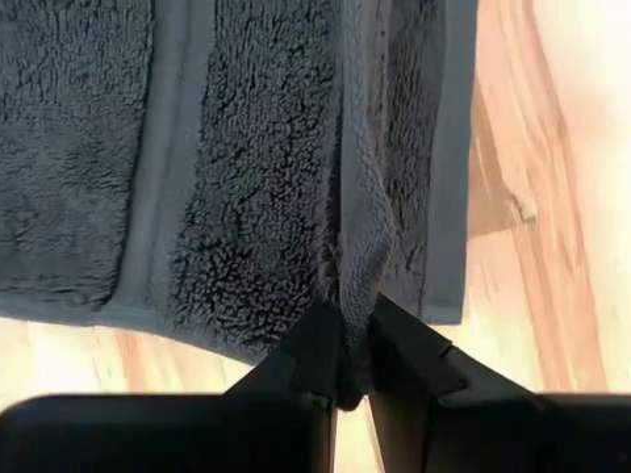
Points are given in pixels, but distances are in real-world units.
From point (455, 381) to point (602, 92) it is 171 millimeters.
Between point (569, 70) and point (455, 381), the lens is nearest to point (455, 381).
From point (20, 256) to point (448, 217) it is 173 millimeters.
As far as I can tell, point (430, 40) is 165 millimeters from the camera.
From point (569, 70) to point (430, 40) it is 62 millimeters.
Point (602, 92) has a depth from the camera of 176 millimeters.
The distance from the camera to point (20, 256) is 171 millimeters.
